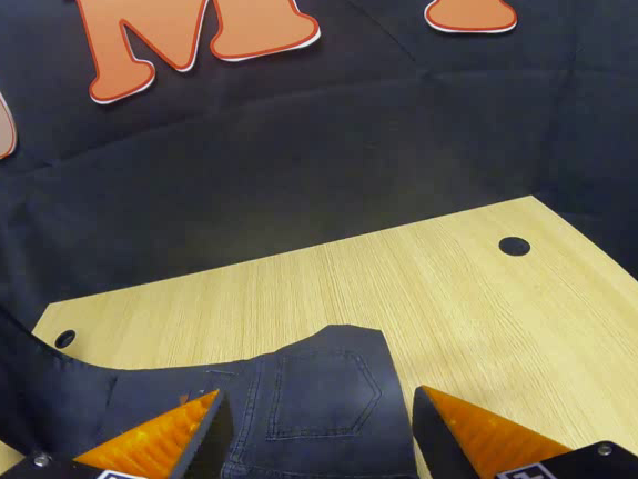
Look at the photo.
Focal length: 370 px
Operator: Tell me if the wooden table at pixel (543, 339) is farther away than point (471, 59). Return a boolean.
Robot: false
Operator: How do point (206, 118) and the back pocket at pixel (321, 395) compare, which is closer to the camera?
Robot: back pocket at pixel (321, 395)
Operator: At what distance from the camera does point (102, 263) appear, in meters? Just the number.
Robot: 0.630
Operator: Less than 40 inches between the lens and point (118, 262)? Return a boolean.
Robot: true
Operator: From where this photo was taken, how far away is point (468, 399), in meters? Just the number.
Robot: 0.320
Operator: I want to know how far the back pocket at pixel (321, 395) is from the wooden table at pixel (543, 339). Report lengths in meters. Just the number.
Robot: 0.275
